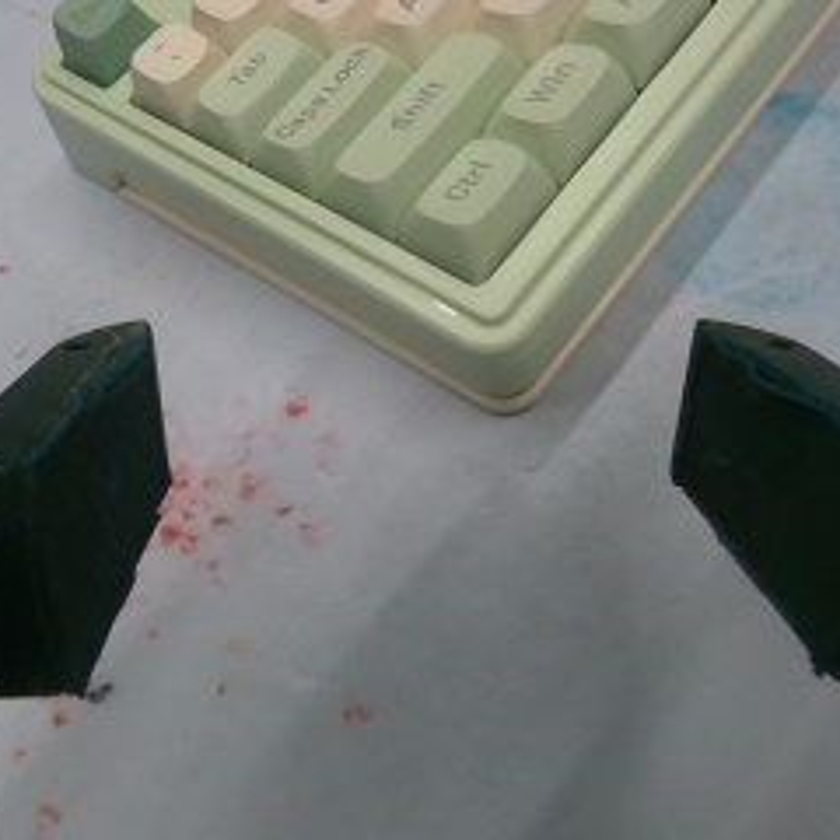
What's the grasp width for the Ctrl key seen at column 491, row 190? 2.2 centimetres
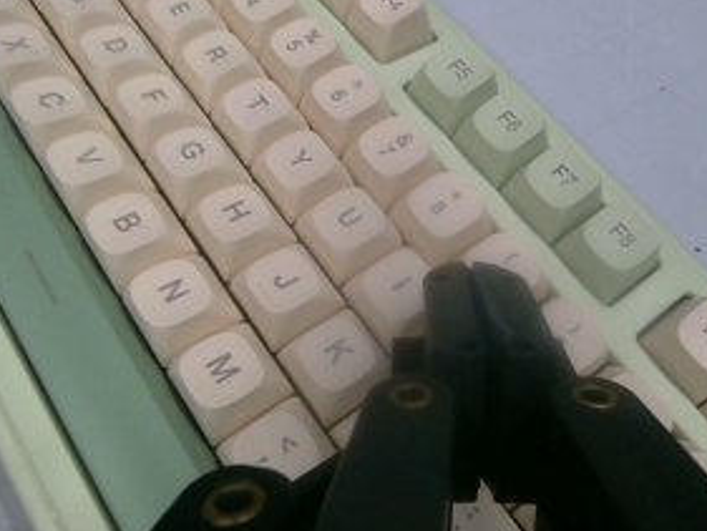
What's the grasp width for the key seen at column 227, row 376? 1.7 centimetres
